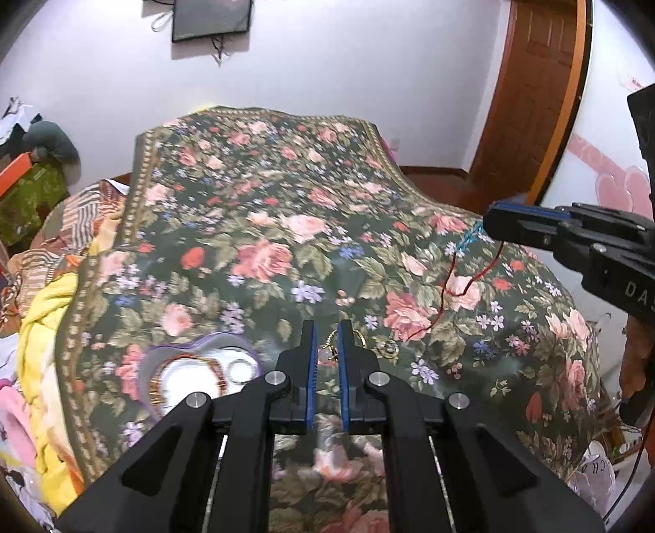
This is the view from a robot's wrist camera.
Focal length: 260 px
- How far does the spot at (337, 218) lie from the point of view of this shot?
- Roughly 35.8 centimeters
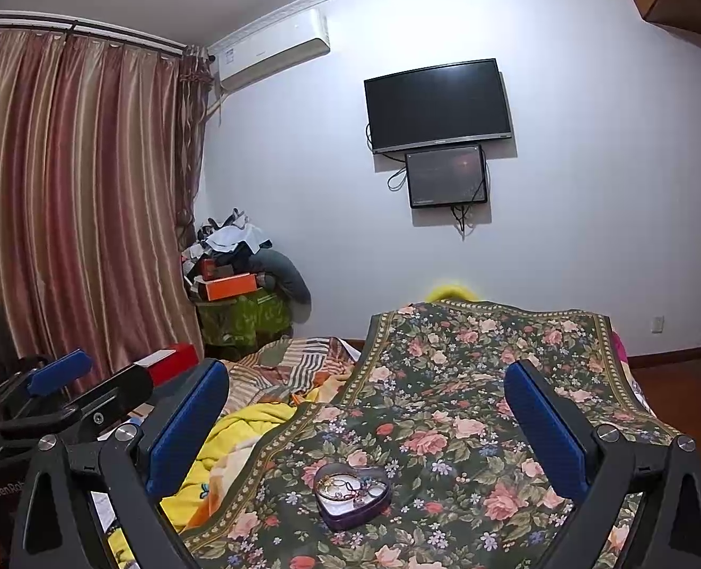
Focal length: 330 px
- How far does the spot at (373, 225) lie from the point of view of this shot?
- Roughly 180.4 centimeters
